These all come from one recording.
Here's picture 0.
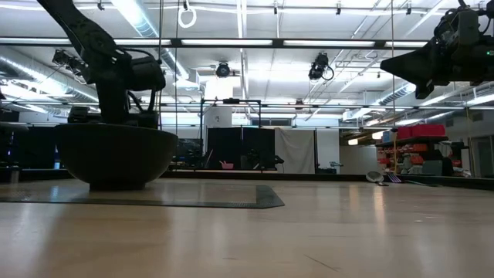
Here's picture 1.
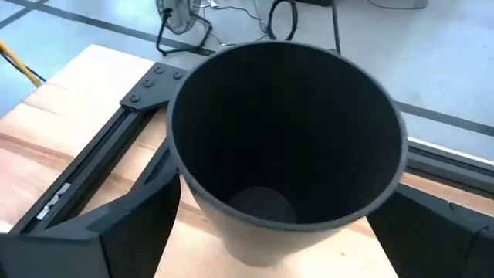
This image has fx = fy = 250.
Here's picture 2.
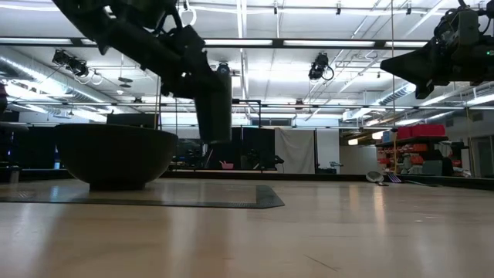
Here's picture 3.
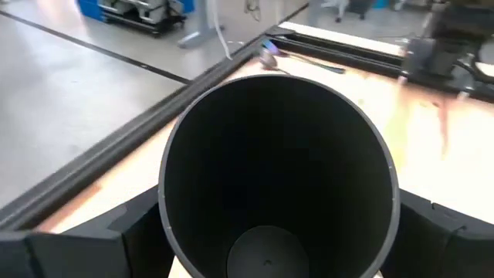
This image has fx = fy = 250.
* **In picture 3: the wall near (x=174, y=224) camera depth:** 0.07 metres.
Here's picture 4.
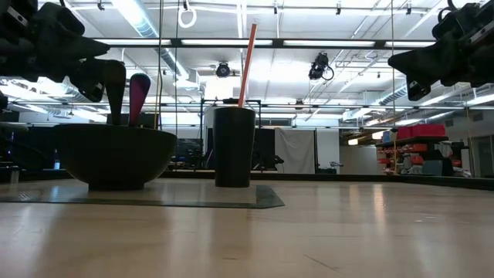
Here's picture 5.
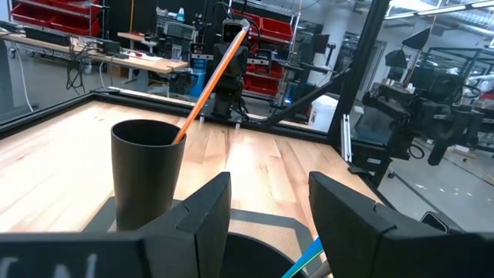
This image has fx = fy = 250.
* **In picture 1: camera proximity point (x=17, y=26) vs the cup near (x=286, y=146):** The cup near (x=286, y=146).
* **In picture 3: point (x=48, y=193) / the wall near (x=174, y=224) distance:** 0.31 metres.
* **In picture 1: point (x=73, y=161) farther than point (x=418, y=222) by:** 0.12 metres.
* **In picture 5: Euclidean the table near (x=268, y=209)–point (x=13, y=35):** 2.36 metres.
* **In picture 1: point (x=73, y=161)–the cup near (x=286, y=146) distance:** 0.17 metres.
